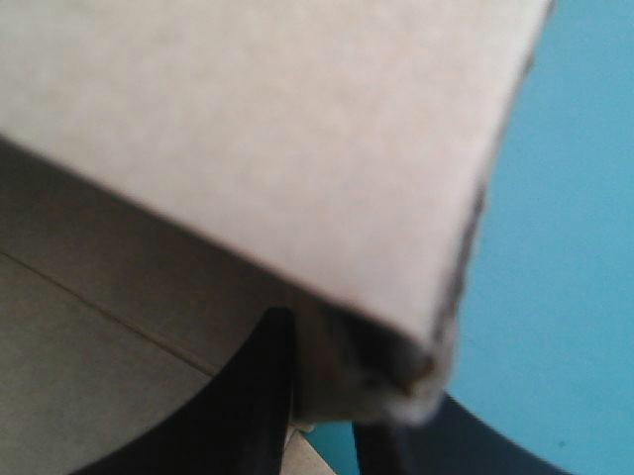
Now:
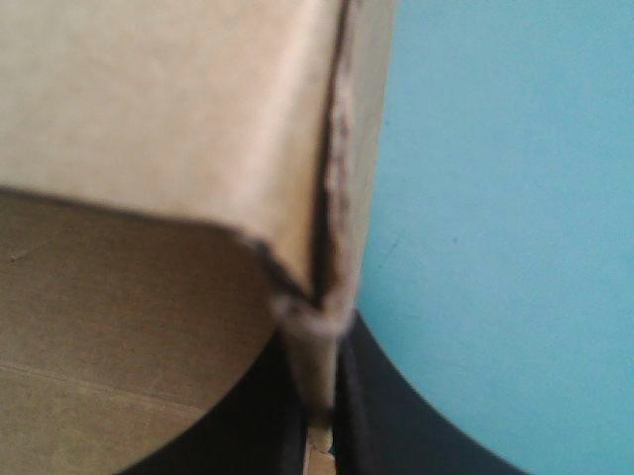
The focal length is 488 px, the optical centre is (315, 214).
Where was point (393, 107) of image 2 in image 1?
[499, 222]
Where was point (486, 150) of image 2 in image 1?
[622, 317]
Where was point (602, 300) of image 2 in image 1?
out of view
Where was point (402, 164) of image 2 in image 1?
[497, 300]
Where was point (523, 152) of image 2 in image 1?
out of view
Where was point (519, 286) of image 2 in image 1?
out of view
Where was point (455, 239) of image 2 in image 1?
[558, 436]
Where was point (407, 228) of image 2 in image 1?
[488, 394]
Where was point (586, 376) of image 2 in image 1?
out of view
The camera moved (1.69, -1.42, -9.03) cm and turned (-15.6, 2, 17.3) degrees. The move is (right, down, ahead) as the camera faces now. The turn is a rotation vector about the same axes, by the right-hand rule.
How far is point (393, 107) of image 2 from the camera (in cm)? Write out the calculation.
Same point in image 1: (499, 222)
Lens distortion: small
Corrected for the turn = (499, 222) rotated by (15.6, -2, -17.3) degrees = (462, 33)
Shift in y = 33 - 107 = -74 px
Pixels from centre = 33 - 214 = -181 px
Depth = (focal length × move down - pixels from centre × move ahead) / shift = (488 × (-1.42) - (-181) × (-9.03)) / (-74) = (-692.96 - 1634.43) / (-74) = -2327.39 / (-74) = 31.5 cm
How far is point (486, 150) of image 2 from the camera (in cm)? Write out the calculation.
Same point in image 1: (622, 317)
Lens distortion: small
Corrected for the turn = (622, 317) rotated by (15.6, -2, -17.3) degrees = (597, 92)
Shift in x = 597 - 486 = 111 px
Pixels from centre = 597 - 315 = 282 px
Depth = (focal length × move right - pixels from centre × move ahead) / shift = (488 × 1.69 - 282 × (-9.03)) / 111 = (824.72 - (-2546.46)) / 111 = 3371.18 / 111 = 30.4 cm
